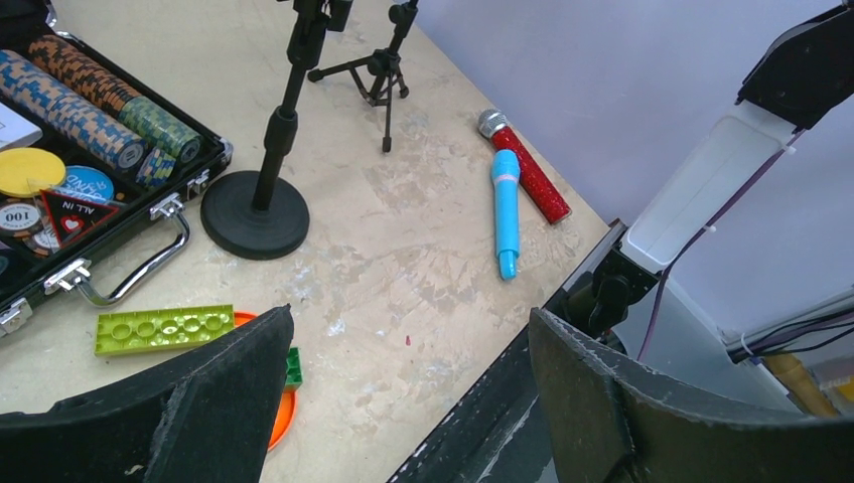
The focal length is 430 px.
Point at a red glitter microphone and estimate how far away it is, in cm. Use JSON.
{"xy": [523, 166], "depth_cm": 72.2}
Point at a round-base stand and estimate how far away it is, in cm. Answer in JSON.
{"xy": [257, 206], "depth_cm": 44.8}
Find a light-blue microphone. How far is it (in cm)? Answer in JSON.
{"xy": [506, 209], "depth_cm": 63.6}
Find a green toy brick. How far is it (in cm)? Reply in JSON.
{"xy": [166, 329], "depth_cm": 34.9}
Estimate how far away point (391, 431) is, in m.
0.410
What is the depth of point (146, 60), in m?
0.513
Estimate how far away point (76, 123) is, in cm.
38.4
